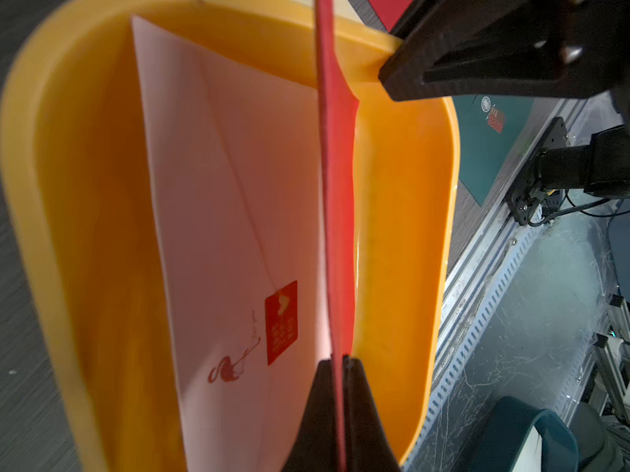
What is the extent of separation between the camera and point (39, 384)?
19.7cm

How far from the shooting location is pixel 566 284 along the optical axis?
50.4 cm

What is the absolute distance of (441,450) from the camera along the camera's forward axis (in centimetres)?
38.3

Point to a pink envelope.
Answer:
(227, 204)

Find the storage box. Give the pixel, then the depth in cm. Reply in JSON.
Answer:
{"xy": [403, 244], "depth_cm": 19.5}

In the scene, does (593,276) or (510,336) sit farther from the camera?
(593,276)

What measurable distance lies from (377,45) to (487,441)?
0.56 meters

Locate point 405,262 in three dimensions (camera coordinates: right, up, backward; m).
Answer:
(0.069, -0.019, -0.196)

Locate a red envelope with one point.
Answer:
[336,163]

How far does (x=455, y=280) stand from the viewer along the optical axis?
363mm

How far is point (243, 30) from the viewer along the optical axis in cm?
8.7

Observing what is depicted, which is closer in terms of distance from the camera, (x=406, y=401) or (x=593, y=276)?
(x=406, y=401)

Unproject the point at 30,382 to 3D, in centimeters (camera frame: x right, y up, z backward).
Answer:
(-19.1, -9.2, -19.5)

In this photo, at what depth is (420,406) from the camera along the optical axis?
0.18 meters

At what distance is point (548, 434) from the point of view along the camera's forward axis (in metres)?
0.43

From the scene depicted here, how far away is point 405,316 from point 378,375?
5.2cm

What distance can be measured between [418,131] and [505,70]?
0.07 m

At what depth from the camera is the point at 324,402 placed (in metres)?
0.07

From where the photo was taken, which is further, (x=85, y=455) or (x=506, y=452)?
(x=506, y=452)

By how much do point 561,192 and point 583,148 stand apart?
0.10 meters
